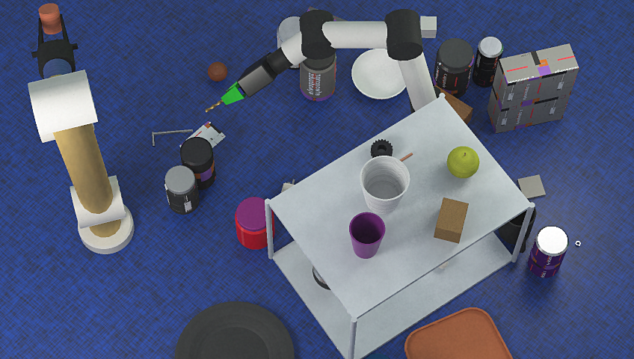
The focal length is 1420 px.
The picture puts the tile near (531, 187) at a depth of 9.7 feet.
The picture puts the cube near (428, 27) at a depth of 10.2 feet.
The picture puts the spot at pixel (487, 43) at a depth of 9.7 feet.
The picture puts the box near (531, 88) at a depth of 9.4 feet.
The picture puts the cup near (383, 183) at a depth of 8.8 feet.
